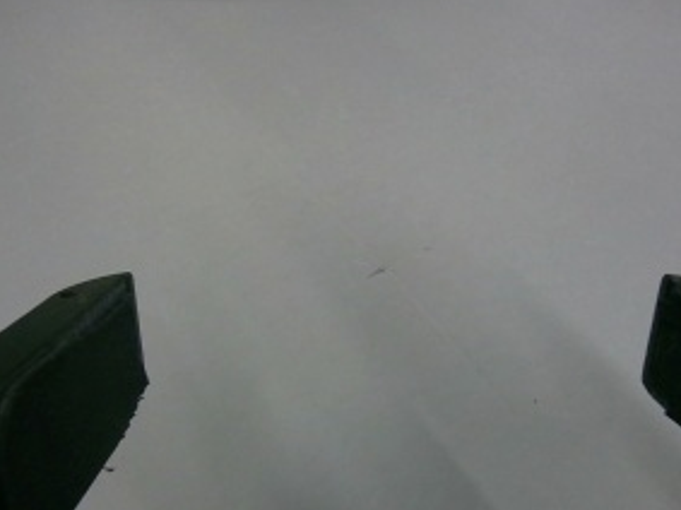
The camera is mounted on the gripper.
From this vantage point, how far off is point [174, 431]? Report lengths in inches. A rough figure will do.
5 in
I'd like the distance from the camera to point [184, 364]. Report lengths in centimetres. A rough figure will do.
14 cm
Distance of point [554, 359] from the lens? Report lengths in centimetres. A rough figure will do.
14 cm
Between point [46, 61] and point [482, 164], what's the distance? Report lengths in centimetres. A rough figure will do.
18 cm
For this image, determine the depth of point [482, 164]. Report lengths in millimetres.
187 mm
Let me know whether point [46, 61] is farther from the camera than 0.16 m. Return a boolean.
true
